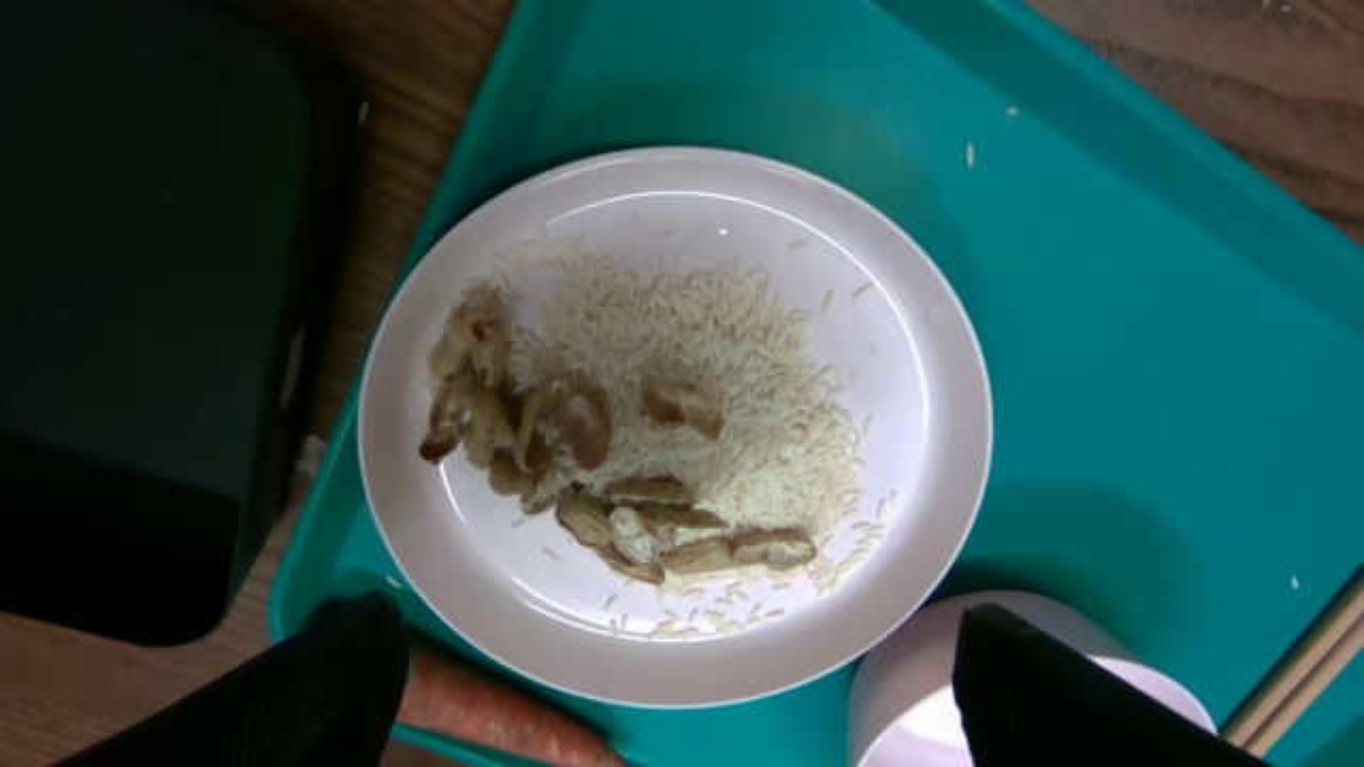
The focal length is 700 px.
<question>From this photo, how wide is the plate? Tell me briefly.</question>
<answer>Looks like 18.3 centimeters.</answer>
